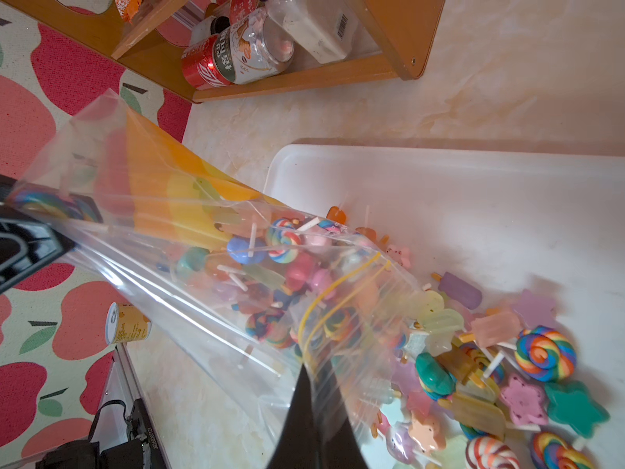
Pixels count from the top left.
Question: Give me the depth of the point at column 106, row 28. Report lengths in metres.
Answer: 0.415 metres

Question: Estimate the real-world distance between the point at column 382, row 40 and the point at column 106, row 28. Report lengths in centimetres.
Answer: 47.7 centimetres

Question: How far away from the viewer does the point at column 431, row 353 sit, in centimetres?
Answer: 17.8 centimetres

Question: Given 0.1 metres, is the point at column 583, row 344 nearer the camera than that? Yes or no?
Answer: no

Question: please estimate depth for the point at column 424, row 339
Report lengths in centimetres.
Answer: 17.7 centimetres

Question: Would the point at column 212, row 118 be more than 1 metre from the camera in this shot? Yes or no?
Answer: no

